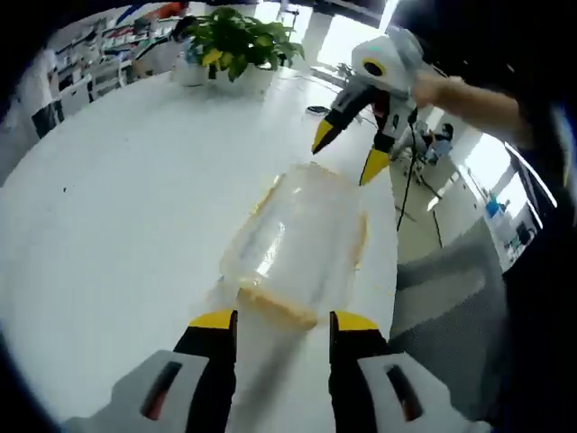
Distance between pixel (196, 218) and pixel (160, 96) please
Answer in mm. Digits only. 545
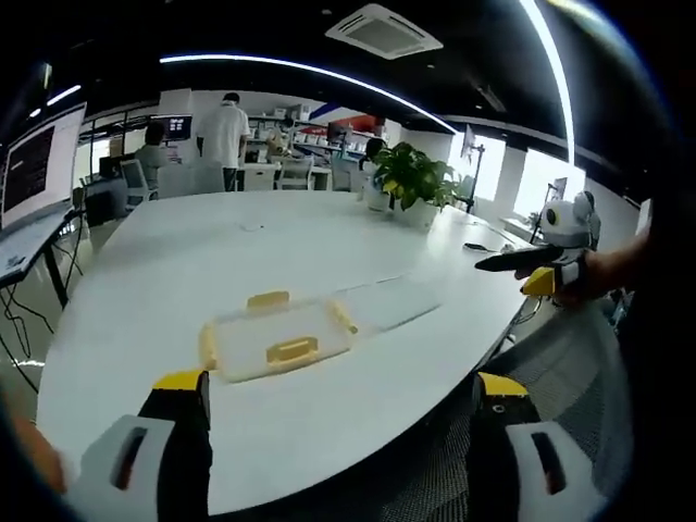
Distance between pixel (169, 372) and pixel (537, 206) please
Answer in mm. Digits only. 5640
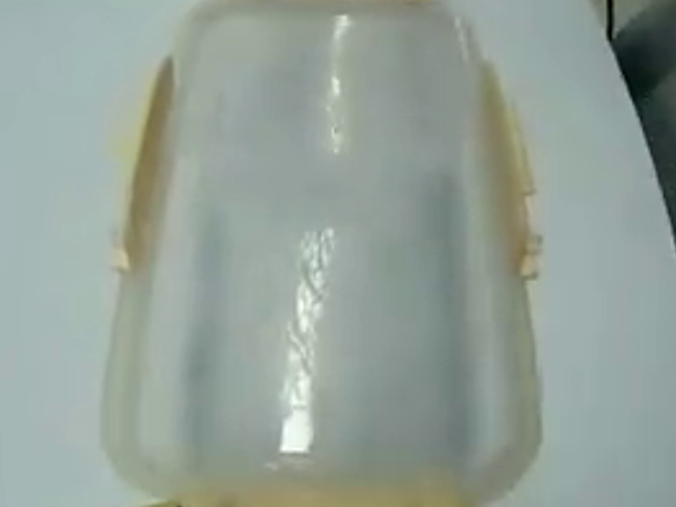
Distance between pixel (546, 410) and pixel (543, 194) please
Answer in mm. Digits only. 106
